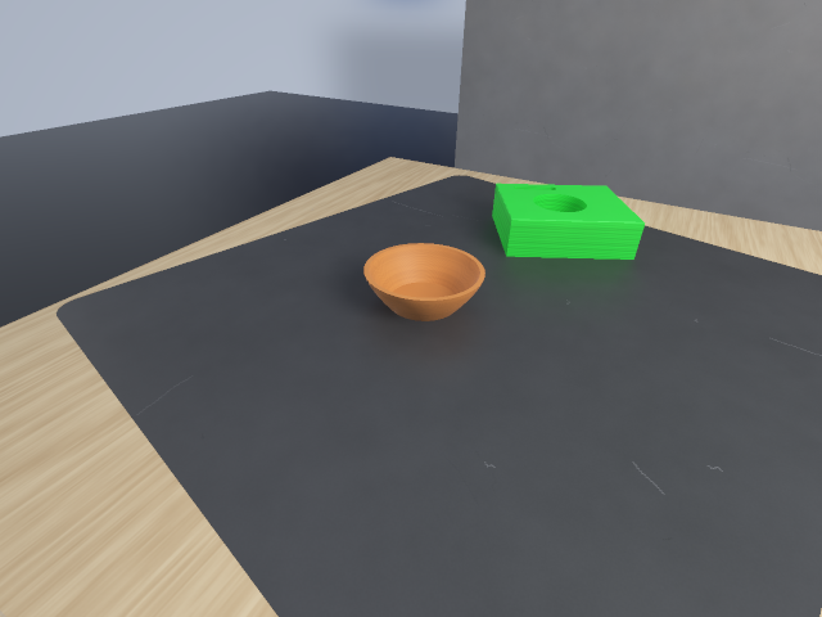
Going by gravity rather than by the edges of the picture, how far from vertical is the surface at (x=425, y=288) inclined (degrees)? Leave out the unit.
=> 89
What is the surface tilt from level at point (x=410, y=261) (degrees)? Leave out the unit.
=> 58
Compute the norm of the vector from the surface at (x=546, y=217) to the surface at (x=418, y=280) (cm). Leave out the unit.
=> 11
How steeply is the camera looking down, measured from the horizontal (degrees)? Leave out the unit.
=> 33
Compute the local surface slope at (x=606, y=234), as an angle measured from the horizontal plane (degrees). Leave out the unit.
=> 90
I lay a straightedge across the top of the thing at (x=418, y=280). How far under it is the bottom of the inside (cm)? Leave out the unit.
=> 2
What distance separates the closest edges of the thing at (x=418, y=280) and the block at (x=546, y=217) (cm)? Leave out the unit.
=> 6
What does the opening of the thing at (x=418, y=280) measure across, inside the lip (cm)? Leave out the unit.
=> 7
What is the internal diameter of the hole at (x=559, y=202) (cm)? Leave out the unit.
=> 4
